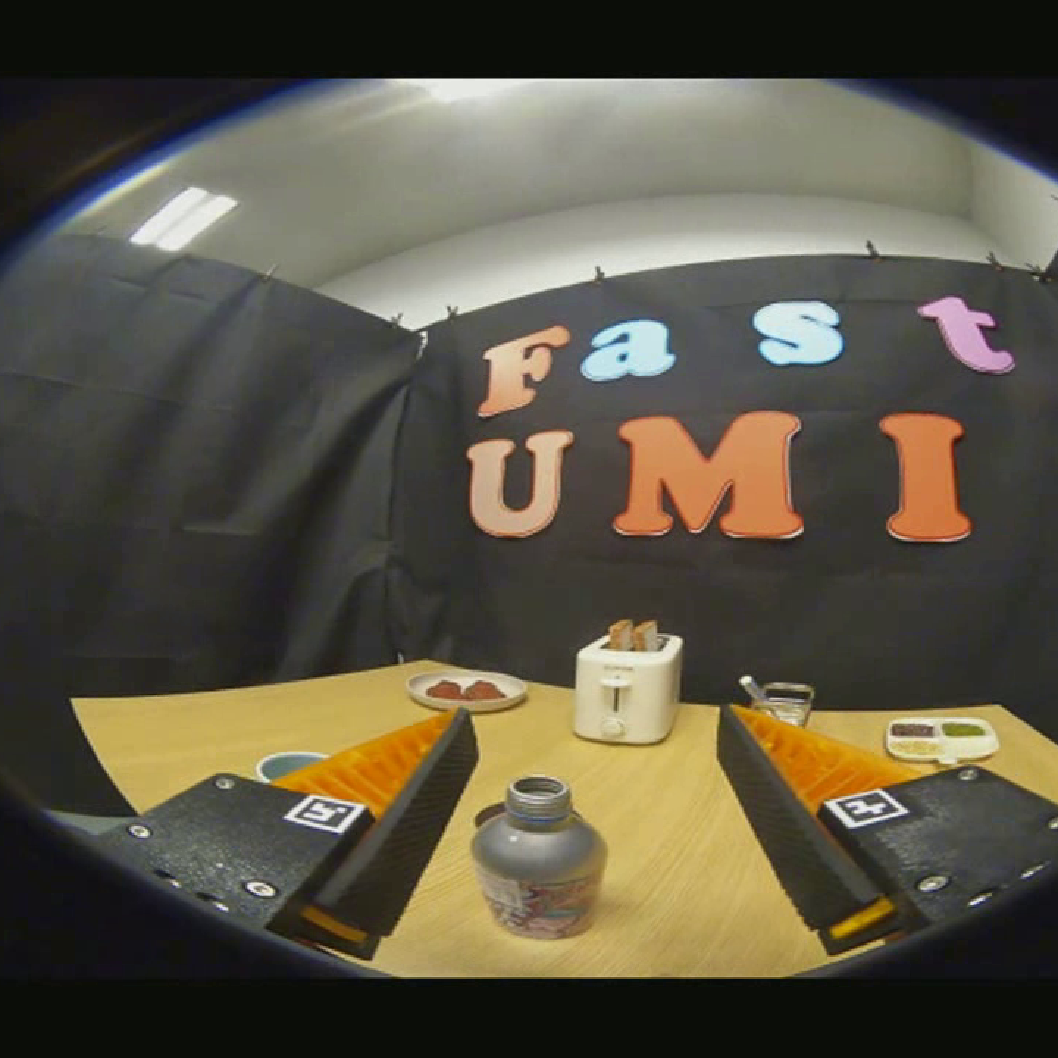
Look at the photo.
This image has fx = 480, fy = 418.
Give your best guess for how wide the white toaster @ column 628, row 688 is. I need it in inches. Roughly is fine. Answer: approximately 5 in
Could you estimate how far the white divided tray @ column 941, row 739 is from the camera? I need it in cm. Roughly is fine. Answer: approximately 46 cm
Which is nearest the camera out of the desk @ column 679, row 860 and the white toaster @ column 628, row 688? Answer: the desk
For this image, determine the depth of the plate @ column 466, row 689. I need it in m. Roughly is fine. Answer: approximately 0.80 m
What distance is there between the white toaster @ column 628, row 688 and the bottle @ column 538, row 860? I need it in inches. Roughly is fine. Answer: approximately 17 in
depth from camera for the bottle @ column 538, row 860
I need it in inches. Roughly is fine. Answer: approximately 6 in
